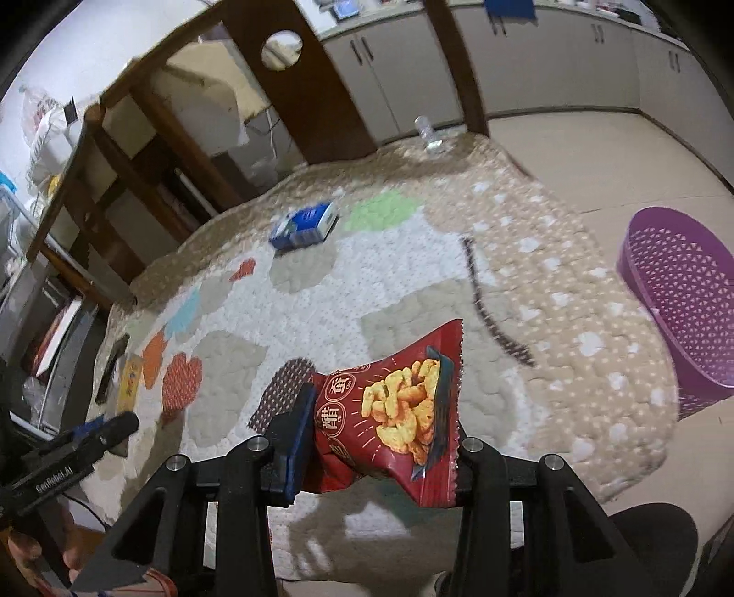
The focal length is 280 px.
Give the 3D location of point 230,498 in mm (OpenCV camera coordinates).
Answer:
(-32, 45, 54)

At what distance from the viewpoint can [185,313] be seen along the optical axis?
0.35 metres

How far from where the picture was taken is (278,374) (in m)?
0.22

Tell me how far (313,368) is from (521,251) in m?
0.18

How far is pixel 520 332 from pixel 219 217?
15.75 inches

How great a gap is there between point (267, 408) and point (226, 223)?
29.5 centimetres

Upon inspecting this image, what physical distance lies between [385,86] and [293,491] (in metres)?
1.59

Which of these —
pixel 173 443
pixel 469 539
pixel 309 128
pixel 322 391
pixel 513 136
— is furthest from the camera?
pixel 513 136

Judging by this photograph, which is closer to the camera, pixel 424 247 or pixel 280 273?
pixel 424 247

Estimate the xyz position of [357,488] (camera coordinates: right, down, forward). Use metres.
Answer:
(-0.003, 0.100, 0.144)

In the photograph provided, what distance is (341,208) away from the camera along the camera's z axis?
0.33 m

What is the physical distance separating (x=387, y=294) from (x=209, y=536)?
0.23m

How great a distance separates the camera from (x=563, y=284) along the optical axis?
15.5 centimetres

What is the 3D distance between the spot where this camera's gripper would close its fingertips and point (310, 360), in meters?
0.09

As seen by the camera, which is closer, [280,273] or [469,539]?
[469,539]

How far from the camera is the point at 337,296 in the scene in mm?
240

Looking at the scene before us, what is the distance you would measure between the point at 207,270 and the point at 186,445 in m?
0.28

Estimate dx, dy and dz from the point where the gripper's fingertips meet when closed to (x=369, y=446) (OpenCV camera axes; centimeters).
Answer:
(0.1, 0.4, -4.8)

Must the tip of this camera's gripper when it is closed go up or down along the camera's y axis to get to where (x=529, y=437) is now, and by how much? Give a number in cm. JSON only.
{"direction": "down", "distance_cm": 2.7}

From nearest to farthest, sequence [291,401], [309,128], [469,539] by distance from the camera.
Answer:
1. [469,539]
2. [291,401]
3. [309,128]

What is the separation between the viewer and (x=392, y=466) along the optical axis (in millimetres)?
75

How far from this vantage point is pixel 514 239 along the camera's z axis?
196 millimetres

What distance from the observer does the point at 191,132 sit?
27.0 cm

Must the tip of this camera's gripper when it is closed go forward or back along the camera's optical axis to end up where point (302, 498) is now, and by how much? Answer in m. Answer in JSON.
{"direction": "forward", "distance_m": 0.023}

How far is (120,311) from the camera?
19.46 inches

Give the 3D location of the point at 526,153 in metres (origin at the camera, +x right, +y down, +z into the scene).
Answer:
(0.719, -0.711, 0.919)

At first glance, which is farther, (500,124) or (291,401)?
(500,124)
